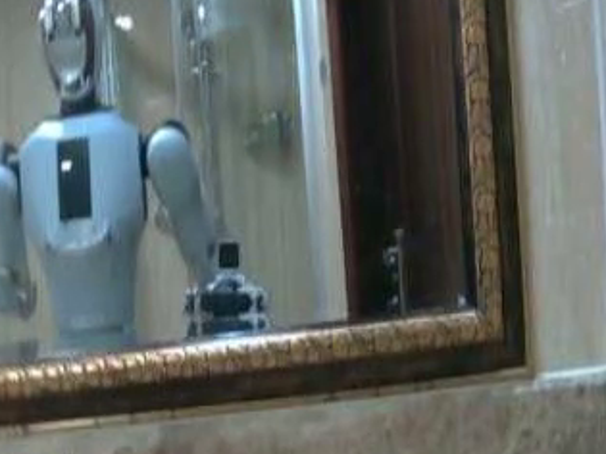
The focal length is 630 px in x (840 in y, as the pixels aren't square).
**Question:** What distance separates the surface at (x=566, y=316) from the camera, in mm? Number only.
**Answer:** 643

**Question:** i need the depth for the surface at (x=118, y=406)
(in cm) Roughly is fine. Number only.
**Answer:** 57

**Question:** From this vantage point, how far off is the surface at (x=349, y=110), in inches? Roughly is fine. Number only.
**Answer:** 68

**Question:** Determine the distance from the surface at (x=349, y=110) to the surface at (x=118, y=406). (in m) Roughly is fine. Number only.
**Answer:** 1.24

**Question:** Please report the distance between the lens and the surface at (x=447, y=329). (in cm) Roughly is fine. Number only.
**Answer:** 60

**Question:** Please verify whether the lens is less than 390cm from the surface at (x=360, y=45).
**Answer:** Yes

